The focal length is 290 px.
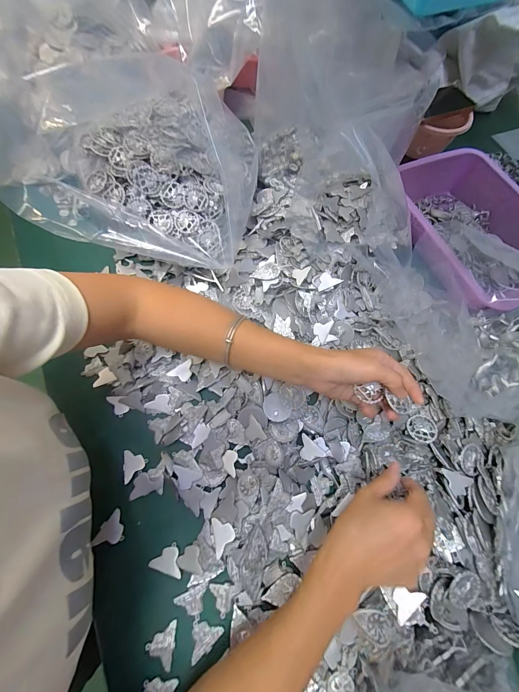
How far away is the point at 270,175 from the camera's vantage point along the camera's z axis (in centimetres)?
48.0

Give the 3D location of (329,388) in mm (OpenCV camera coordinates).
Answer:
(79, 42, 323)

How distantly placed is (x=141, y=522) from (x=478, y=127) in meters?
1.02

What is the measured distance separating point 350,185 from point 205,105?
25.3cm

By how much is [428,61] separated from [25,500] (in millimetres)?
860

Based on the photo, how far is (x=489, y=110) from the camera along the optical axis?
0.59 metres

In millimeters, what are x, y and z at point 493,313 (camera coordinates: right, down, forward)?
(333, -50, 383)

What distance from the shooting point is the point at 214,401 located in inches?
15.91

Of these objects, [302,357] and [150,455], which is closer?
[302,357]

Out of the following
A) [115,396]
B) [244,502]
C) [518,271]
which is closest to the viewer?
[244,502]

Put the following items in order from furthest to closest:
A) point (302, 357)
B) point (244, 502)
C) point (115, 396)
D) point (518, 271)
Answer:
point (518, 271), point (115, 396), point (244, 502), point (302, 357)

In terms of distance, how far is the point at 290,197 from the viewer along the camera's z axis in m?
0.46

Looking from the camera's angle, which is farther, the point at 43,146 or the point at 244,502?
the point at 43,146

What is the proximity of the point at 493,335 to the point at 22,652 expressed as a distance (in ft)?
1.76

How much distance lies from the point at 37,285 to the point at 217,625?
373mm

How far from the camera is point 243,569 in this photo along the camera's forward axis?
0.34 m

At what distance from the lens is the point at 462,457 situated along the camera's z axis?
331 mm

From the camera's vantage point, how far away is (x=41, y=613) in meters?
0.21

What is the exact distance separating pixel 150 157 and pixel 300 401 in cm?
38.1

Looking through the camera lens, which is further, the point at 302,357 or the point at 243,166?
the point at 243,166

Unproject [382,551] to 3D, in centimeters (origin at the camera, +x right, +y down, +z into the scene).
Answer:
(10.7, 17.0, 26.3)

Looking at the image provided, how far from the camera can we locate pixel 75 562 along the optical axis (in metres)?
0.24

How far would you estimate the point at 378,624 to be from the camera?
32.5cm
